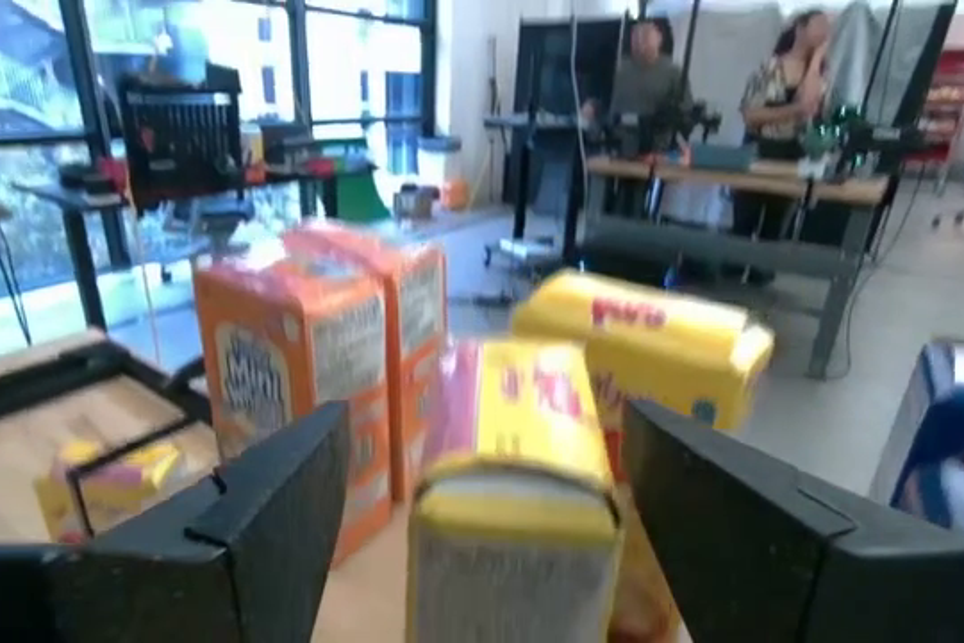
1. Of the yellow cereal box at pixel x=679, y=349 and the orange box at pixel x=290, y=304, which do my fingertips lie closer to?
the yellow cereal box
